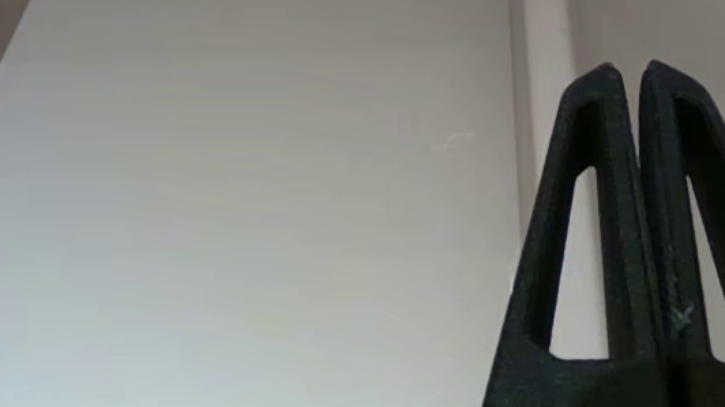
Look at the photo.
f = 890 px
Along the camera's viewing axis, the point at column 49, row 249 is 33.7 cm out.
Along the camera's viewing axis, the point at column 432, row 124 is 34.8 cm out.
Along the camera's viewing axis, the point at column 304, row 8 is 40.1 cm out.
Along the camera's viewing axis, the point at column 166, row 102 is 37.5 cm out.
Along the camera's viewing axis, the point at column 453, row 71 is 36.4 cm out.
